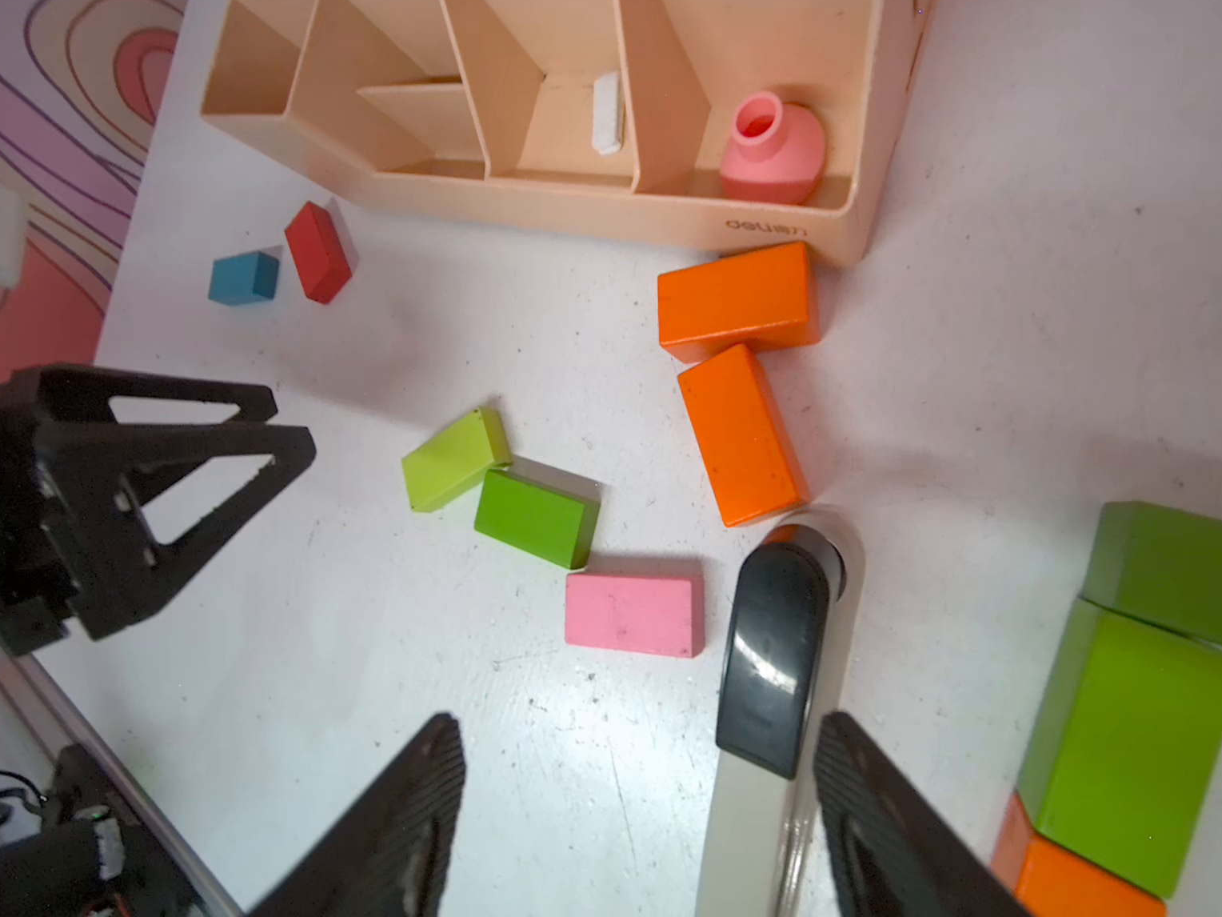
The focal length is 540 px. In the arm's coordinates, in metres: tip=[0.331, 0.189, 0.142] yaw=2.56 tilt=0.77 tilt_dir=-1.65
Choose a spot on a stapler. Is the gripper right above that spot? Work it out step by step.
Stapler: at (776, 654)
Where the gripper would land: (755, 663)
Offset right in the image: about 0.006 m
Offset up in the image: about 0.003 m
Image right, in the arm's axes = (cos(yaw), sin(yaw)) = (cos(2.56), sin(2.56)) = (-0.836, 0.549)
Image up, in the arm's axes = (-sin(yaw), cos(yaw)) = (-0.549, -0.836)
Move = offset right * image right + offset up * image up = 0.006 * (-0.836, 0.549) + 0.003 * (-0.549, -0.836) = (-0.007, 0.001) m
Goal = tip + move = (0.331, 0.189) + (-0.007, 0.001) = (0.324, 0.190) m
Length of the move = sqrt((-0.007)^2 + 0.001^2) = 0.007 m
Lined up (within 0.02 m)? 0.007 < 0.02, so yes
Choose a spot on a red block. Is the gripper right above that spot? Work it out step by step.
Red block: at (317, 251)
Where the gripper would land: (755, 663)
Offset right in the image: about -0.295 m
Offset up in the image: about 0.207 m
Image right, in the arm's axes = (cos(yaw), sin(yaw)) = (cos(2.56), sin(2.56)) = (-0.836, 0.549)
Image up, in the arm's axes = (-sin(yaw), cos(yaw)) = (-0.549, -0.836)
Move = offset right * image right + offset up * image up = -0.295 * (-0.836, 0.549) + 0.207 * (-0.549, -0.836) = (0.133, -0.335) m
Goal = tip + move = (0.331, 0.189) + (0.133, -0.335) = (0.464, -0.146) m
Length of the move = sqrt(0.133^2 + (-0.335)^2) = 0.360 m
Lined up (within 0.02 m)? 0.360 >= 0.02, so no
